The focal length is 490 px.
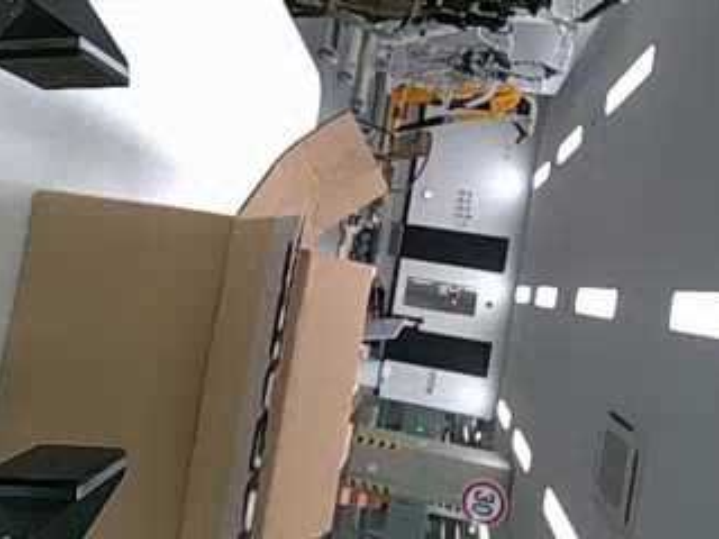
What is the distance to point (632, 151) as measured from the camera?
487.6 cm

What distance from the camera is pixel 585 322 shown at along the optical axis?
5473 millimetres

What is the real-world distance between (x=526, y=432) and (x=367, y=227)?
13.543 ft

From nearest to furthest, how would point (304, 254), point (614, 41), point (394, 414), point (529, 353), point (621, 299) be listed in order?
point (304, 254) → point (621, 299) → point (614, 41) → point (529, 353) → point (394, 414)

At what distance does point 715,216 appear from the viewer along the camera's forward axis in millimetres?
3146

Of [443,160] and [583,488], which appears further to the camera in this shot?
[443,160]

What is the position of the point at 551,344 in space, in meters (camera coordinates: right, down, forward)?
(2.690, 1.057, 6.770)

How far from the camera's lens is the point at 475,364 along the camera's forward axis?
1013.9 centimetres

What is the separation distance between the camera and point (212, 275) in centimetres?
22.1

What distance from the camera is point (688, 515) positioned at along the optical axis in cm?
284.9

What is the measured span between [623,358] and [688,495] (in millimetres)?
1532

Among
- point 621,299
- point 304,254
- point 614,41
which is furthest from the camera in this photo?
point 614,41

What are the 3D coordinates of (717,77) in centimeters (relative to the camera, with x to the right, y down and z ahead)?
(255.4, -137.2, 339.9)

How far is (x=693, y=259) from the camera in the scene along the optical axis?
3331 mm

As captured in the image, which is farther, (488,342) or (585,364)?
(488,342)

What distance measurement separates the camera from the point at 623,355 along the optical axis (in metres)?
4.273

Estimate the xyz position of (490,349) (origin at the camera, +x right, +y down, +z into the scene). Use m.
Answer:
(2.729, 1.660, 10.069)

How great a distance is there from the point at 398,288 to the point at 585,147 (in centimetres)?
489.3

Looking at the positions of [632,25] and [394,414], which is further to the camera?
[394,414]

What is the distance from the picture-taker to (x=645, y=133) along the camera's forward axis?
459.4 cm

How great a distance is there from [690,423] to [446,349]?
731.4cm

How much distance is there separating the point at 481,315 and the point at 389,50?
6484mm

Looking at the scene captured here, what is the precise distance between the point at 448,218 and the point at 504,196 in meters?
1.232
